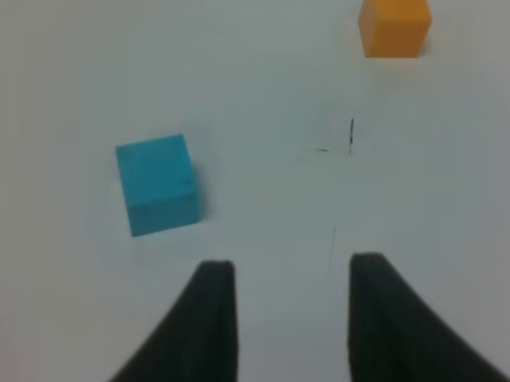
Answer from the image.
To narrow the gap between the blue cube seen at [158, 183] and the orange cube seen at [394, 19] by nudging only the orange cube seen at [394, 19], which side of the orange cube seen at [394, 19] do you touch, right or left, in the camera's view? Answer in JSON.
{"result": "right"}
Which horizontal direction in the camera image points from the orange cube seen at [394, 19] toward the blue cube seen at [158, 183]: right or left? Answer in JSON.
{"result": "left"}
